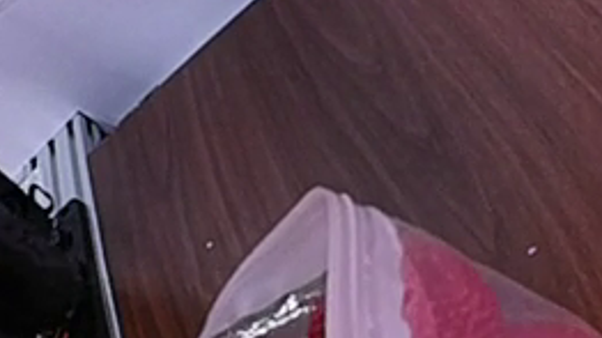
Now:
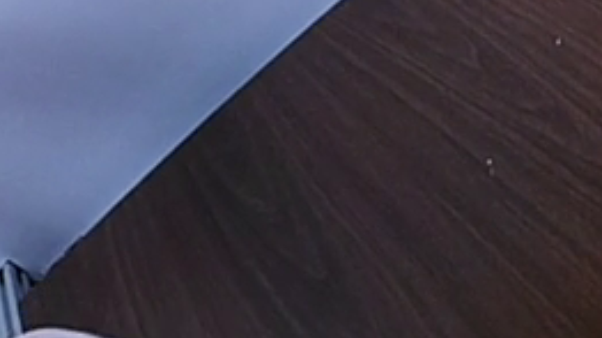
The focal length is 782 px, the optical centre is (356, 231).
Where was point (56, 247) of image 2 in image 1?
[130, 96]
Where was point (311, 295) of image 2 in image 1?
[411, 155]
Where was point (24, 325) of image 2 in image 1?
[95, 180]
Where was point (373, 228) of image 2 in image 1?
[483, 85]
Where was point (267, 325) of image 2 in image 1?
[360, 185]
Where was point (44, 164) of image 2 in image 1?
[120, 8]
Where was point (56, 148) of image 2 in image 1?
out of view
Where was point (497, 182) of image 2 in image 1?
out of view
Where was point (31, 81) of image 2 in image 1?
out of view
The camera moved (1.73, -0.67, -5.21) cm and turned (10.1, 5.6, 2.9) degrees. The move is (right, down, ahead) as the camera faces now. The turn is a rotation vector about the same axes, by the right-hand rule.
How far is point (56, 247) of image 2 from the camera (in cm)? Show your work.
In image 1: (130, 96)
Lens distortion: too large to triangulate
Depth by eye ≈ 77.9 cm
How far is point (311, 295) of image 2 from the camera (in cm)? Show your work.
In image 1: (411, 155)
Lens distortion: small
Corrected for the turn = (411, 155) rotated by (-10.1, -5.6, -2.9) degrees = (334, 293)
Parallax in x = 334 − 311 = 23 px
Pixels from centre = 334 − 356 = -22 px
Depth = (focal length × move right − pixels from centre × move ahead) / parallax = (782 × 1.73 − (-22) × (-5.21)) / 23 = (1352.86 − 114.62) / 23 = 1238.24 / 23 = 53.8 cm
